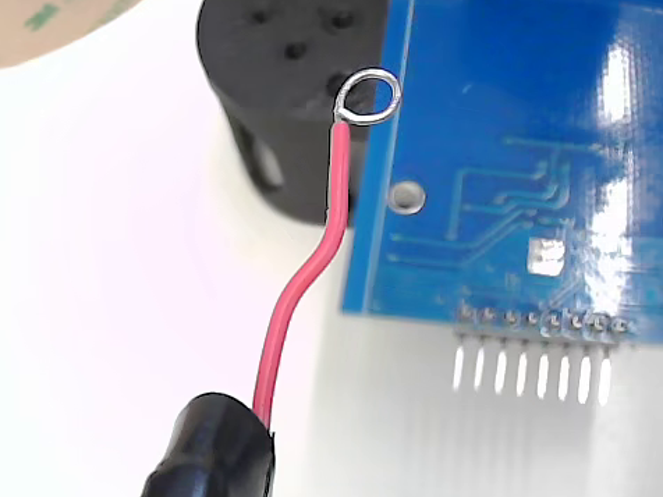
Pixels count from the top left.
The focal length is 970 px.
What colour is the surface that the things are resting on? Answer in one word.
White
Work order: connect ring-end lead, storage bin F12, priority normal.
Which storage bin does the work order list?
Bin F12
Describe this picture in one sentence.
A red wire with a bare metal loop at its end is held up in front of a black cylindrical object with holes and a blue circuit board with a row of metal pins.
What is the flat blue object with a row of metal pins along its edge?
A circuit board
Which object has the greater depth, the spot at pixel (153, 141) or the spot at pixel (524, 132)?
The spot at pixel (153, 141).
